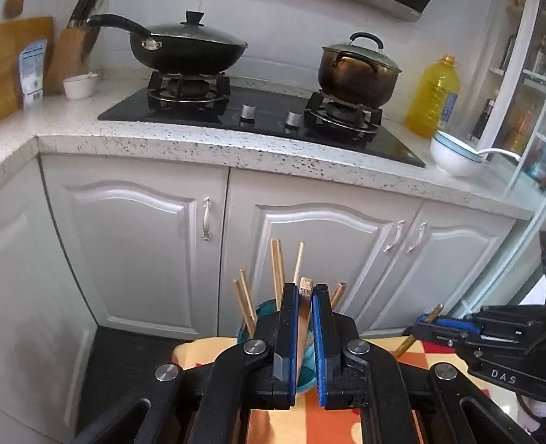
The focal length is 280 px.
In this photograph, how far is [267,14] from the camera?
777 mm

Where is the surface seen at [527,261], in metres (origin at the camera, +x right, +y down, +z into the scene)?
(0.938, 0.147, 0.720)

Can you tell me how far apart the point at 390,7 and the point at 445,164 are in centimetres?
59.0

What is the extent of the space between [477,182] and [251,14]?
901 mm

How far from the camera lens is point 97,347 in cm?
78.9

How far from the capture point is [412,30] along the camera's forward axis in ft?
2.598

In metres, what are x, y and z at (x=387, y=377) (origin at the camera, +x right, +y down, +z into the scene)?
(0.030, 0.042, 0.063)

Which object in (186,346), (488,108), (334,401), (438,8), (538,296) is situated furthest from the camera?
(488,108)

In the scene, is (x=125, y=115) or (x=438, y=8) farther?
(x=438, y=8)

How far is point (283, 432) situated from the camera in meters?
0.334

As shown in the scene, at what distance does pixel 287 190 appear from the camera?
557 mm

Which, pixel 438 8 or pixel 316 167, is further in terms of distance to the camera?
pixel 438 8

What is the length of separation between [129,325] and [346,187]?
0.806 m

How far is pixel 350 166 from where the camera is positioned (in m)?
0.506

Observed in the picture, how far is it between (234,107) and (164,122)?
19.0 centimetres

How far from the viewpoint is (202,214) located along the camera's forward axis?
57.5 cm

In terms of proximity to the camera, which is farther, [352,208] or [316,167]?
[352,208]

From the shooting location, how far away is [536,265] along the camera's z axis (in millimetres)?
742

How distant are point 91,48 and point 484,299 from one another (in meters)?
1.628

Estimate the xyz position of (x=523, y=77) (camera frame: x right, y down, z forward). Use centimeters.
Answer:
(92.1, -56.2, 63.3)

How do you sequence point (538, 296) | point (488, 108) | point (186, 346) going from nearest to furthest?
1. point (186, 346)
2. point (538, 296)
3. point (488, 108)

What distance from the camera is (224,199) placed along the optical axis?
56.2 centimetres

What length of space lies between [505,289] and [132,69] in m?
1.669
